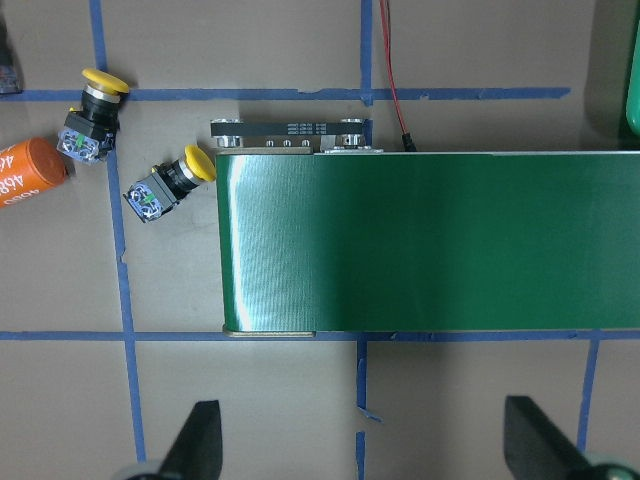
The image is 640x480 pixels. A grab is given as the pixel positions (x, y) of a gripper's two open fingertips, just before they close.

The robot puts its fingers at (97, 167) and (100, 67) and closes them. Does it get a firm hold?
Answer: Yes

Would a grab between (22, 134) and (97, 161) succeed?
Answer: No

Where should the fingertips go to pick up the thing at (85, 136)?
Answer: [[65, 102], [128, 131]]

